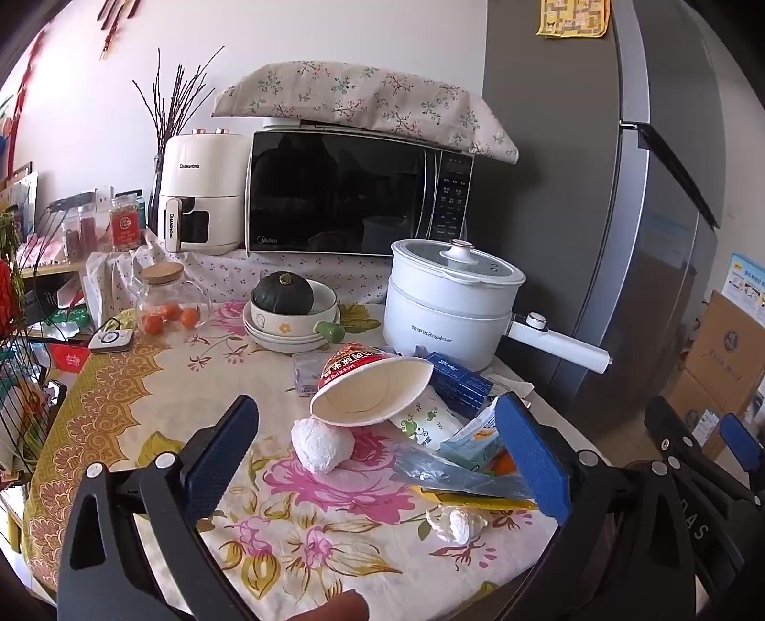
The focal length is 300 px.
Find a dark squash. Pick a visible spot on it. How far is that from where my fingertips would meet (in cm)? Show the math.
Where the fingertips would meet: pixel (376, 392), depth ≈ 13.1 cm
Dark squash: pixel (282, 292), depth ≈ 45.5 cm
Forward = object depth − fingertip depth = 45.5 − 13.1 = 32.4 cm
Right of the fingertips ≈ -15.0 cm
Down from the fingertips ≈ -7.3 cm
Distance = √(forward² + right² + down²) = √(32.4² + (-15.0)² + (-7.3)²) = 36.4 cm
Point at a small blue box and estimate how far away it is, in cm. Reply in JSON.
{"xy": [463, 389], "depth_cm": 37.4}
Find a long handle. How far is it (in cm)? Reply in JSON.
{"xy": [556, 343], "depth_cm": 43.0}
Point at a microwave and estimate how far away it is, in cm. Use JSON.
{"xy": [325, 188], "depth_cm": 52.8}
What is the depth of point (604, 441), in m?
0.695
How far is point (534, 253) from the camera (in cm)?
61.3
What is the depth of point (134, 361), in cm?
37.0
